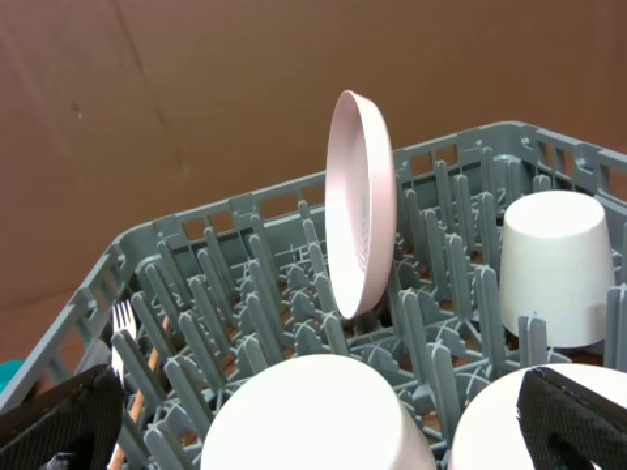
Input: Let me check the distance from point <609, 85> to point <247, 438>.
1) 0.945 m
2) 0.660 m
Output: 2
Input: Which of these two is further from the camera: point <171, 45>, point <247, 438>?
1) point <171, 45>
2) point <247, 438>
Output: 1
Input: What distance is point <623, 244> from the camera at?
1) 0.135 m
2) 0.279 m
3) 0.578 m
Output: 2
Input: What's the depth of point <609, 85> in this frame?
1) 0.384 m
2) 0.256 m
3) 0.578 m
4) 0.170 m
Output: 3
Input: What is the depth value of point <396, 323>?
1) 0.326 m
2) 0.209 m
Output: 1
Input: What is the depth value of point <273, 400>?
1) 0.141 m
2) 0.203 m
Output: 2
Input: What distance separates point <497, 41> from the camera?
1) 0.343 m
2) 0.545 m
Output: 2
